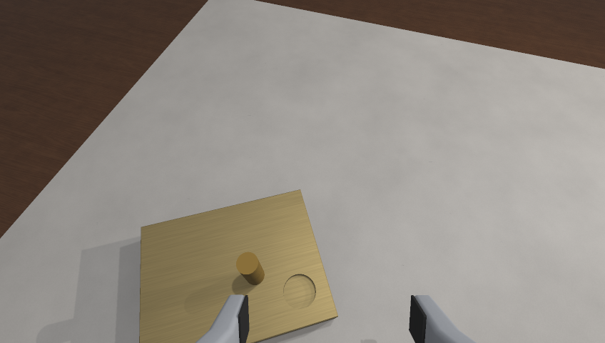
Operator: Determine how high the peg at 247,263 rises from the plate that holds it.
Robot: Approx. 3 cm
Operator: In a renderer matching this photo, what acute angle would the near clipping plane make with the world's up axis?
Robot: Approx. 60°
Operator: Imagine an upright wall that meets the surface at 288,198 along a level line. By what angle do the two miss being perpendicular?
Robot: Approx. 0°
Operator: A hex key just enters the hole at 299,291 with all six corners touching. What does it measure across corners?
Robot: Approx. 2 cm
